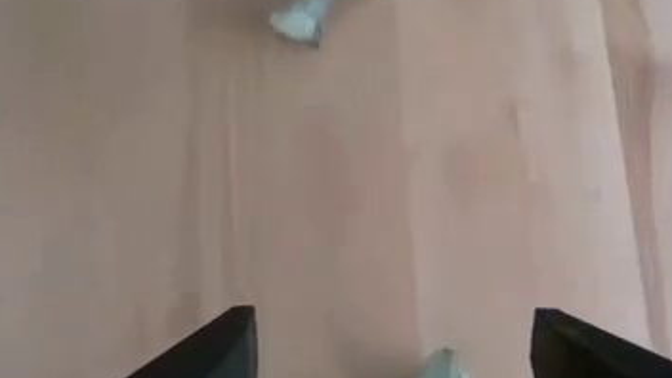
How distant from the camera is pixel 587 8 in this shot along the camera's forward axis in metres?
0.237

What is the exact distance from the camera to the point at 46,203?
16.0cm

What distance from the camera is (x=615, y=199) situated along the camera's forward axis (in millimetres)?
216

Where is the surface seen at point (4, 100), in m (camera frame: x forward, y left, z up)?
(0.164, 0.087, 0.023)

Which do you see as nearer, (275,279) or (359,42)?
(275,279)

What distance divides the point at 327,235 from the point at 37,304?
78mm

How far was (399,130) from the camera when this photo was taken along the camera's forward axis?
0.647ft

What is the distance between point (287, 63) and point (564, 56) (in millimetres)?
104

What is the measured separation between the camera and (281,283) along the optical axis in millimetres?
172

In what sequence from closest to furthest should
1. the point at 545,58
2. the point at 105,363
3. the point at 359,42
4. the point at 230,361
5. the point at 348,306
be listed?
the point at 230,361 < the point at 105,363 < the point at 348,306 < the point at 359,42 < the point at 545,58

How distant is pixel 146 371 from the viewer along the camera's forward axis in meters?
0.079

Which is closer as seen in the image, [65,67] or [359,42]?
[65,67]

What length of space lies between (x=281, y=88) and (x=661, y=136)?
0.473 feet

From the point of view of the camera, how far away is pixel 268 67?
190 mm

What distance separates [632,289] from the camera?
20.7 cm

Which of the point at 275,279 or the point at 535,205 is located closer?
the point at 275,279

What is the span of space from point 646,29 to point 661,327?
0.380 feet

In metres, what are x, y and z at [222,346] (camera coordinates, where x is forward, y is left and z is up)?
(0.088, 0.016, -0.023)

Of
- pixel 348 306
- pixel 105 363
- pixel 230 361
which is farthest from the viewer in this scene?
pixel 348 306

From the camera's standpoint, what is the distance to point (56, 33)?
0.173 meters

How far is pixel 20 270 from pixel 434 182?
0.120 m

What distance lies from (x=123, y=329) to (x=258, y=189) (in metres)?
0.052

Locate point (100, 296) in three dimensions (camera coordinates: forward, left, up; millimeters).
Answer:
(157, 60, -28)
